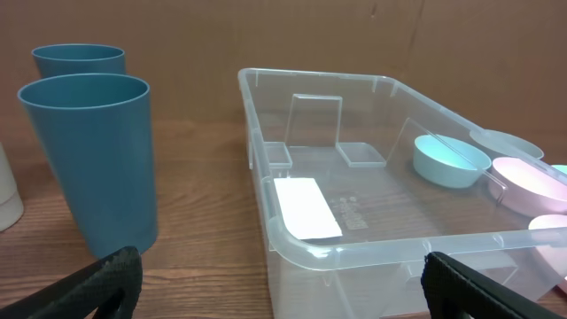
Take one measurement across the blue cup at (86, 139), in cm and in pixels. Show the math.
Real span ~ 17.0 cm
Edges: (82, 73), (93, 254)
Span in the image = sqrt((93 - 82)**2 + (254 - 73)**2) = 181 px
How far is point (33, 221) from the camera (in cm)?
31.7
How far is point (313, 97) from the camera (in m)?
0.47
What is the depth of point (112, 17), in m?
0.48
